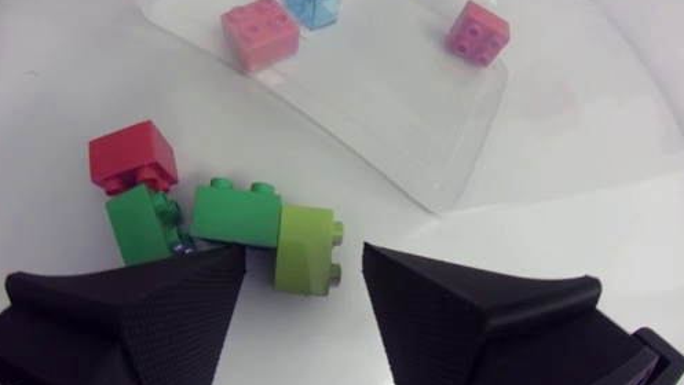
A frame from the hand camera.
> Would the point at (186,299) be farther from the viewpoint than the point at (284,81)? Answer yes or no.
No
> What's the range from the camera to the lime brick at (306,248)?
0.107 meters
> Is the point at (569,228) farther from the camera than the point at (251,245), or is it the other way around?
The point at (569,228)
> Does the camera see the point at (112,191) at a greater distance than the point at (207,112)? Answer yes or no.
No
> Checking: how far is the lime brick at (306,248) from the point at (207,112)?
0.089 meters
